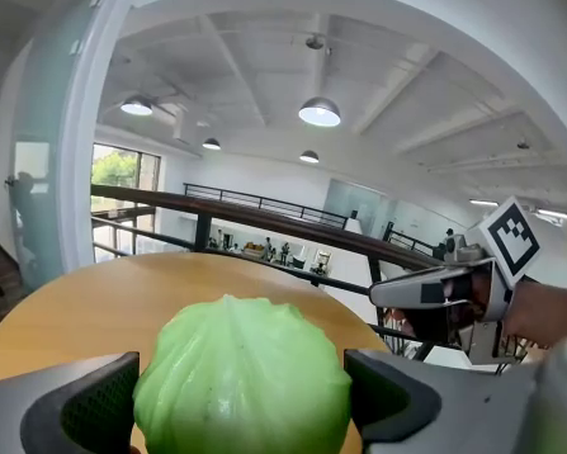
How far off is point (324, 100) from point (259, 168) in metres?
4.329

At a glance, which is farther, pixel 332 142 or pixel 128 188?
pixel 332 142

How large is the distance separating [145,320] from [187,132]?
4.533 m

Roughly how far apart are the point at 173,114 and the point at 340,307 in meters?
4.872

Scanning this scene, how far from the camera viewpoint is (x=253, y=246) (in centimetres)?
616.4

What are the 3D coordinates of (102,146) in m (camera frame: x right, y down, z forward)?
(-4.202, -2.201, 3.285)

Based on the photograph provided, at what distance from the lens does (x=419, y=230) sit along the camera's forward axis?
21.600 ft

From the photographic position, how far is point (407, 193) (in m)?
6.334

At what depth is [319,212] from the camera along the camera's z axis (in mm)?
6465

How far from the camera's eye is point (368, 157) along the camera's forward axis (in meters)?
6.153

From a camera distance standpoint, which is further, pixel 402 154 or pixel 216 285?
pixel 402 154

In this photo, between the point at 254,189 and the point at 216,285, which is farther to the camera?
the point at 254,189

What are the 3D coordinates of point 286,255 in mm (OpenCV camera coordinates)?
(94, 907, 6129)

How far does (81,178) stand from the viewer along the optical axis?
67.3 cm

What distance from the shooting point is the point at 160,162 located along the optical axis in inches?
218.46

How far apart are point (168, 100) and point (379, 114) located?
489.2 cm

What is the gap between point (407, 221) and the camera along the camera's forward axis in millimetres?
6634

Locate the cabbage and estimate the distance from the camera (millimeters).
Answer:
[244,401], 45 millimeters
